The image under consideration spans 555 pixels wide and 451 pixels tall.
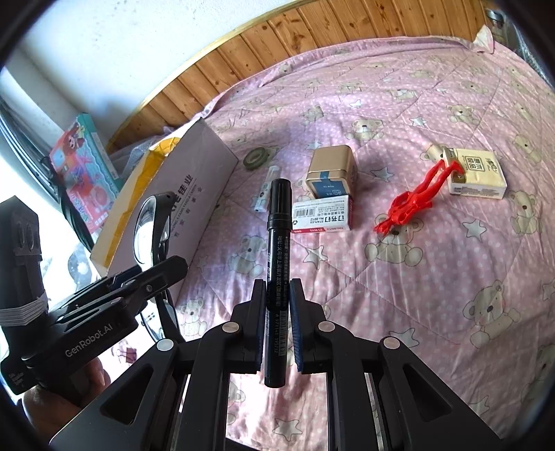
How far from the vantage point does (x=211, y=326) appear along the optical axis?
9.54 inches

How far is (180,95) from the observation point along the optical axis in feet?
2.02

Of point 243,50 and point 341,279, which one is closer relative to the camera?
point 341,279

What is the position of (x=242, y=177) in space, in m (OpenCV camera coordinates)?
(-0.057, -0.093, 0.368)

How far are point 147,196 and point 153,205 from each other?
0.437 ft

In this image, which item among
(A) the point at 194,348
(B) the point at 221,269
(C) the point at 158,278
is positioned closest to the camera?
(A) the point at 194,348

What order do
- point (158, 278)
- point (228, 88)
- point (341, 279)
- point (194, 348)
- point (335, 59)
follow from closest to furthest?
point (194, 348) → point (158, 278) → point (341, 279) → point (335, 59) → point (228, 88)

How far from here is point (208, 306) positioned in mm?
262

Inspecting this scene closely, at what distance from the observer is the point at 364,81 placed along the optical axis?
13.72 inches

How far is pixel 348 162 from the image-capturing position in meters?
0.21

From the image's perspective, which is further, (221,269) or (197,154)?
(197,154)

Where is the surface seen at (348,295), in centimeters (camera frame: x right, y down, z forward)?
(6.9, 6.1, 18.5)

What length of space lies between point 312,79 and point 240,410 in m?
0.67

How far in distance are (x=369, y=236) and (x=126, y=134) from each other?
107.8 cm

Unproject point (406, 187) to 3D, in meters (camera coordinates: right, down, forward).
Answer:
(0.147, -0.047, 0.205)

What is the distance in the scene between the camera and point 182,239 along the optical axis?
30.8 centimetres

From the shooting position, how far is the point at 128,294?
0.10 meters

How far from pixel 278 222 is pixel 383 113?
0.973 feet

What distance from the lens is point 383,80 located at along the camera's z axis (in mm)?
322

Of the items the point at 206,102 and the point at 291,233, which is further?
the point at 206,102

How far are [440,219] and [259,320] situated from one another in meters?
0.20

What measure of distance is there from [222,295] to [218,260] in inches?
2.15

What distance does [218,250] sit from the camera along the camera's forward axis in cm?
30.5
